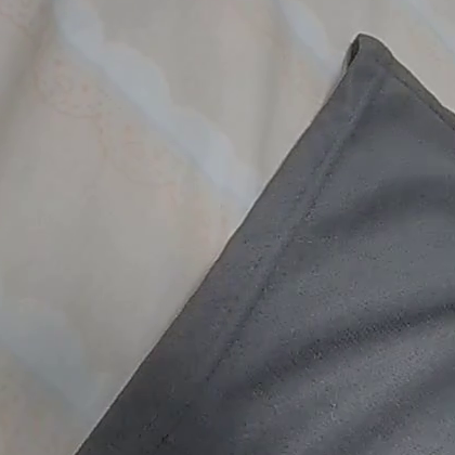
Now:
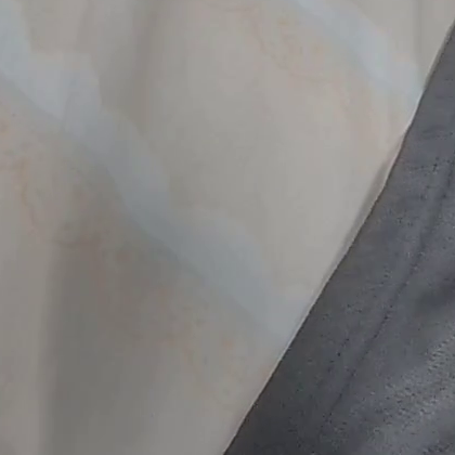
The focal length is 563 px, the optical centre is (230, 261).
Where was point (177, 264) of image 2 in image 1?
out of view
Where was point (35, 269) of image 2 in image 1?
out of view
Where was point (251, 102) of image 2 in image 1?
[85, 204]
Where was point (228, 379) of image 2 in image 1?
[36, 451]
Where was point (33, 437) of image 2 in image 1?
out of view
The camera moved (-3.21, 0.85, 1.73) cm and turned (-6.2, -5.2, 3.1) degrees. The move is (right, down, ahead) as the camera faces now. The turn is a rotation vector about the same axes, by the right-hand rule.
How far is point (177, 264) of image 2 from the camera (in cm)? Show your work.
Match in image 1: out of view, so can't triangulate
Depth by eye: about 12.0 cm
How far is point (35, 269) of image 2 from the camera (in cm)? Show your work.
Match in image 1: out of view, so can't triangulate
Depth by eye: about 10.8 cm
